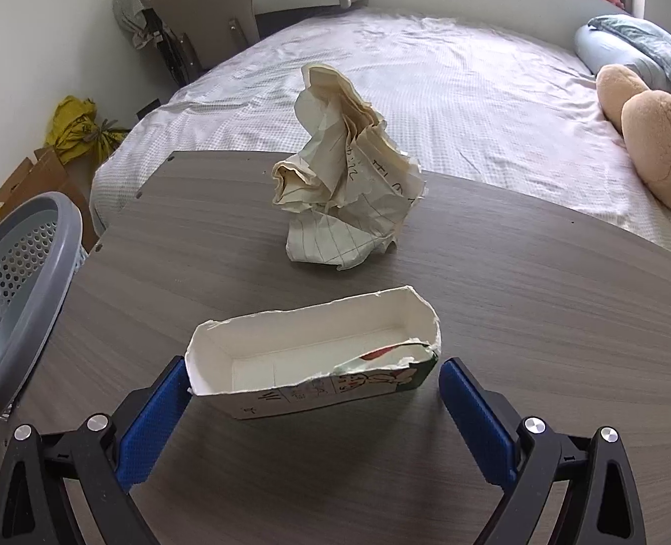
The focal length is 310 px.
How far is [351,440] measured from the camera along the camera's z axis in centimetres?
10.8

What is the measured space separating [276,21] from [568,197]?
135.7 centimetres

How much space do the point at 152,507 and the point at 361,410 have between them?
109 millimetres

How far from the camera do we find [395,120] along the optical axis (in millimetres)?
398

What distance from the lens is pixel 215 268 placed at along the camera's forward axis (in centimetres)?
16.2

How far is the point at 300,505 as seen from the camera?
0.094 m

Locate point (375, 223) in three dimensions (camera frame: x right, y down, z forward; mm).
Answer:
(18, -22, 134)

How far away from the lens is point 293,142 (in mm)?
385

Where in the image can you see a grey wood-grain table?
(366, 488)

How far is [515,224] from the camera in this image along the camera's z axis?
160mm

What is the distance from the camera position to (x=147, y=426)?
0.226 feet

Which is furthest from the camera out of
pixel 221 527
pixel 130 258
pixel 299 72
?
pixel 299 72

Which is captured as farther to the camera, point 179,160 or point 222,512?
point 179,160

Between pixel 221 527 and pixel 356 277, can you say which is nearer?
pixel 221 527

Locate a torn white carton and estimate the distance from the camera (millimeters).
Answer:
[311,364], 107 millimeters

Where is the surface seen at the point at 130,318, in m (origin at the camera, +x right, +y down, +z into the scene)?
(-0.119, 0.027, 0.148)

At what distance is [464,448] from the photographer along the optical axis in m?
0.101

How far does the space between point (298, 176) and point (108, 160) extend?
0.612m

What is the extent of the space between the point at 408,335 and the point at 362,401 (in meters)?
0.035
